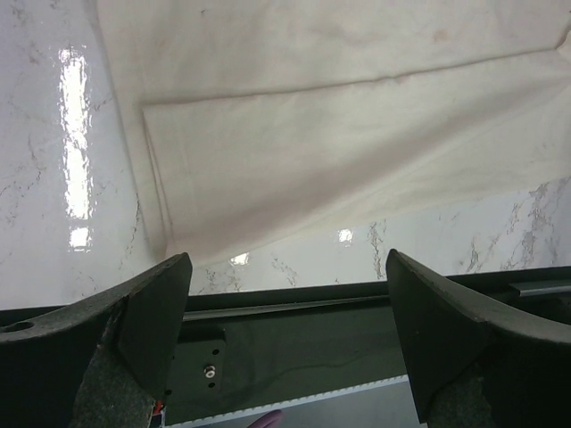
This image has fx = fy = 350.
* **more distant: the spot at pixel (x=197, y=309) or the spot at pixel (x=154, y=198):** The spot at pixel (x=197, y=309)
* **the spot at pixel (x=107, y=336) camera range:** 8.1 centimetres
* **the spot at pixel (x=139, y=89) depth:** 23.1 centimetres
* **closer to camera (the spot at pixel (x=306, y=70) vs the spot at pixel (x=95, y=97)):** The spot at pixel (x=95, y=97)
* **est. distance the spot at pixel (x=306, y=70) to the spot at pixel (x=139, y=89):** 12.3 centimetres
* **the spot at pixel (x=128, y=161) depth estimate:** 24.6 centimetres
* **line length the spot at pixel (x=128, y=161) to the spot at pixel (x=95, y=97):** 4.5 centimetres
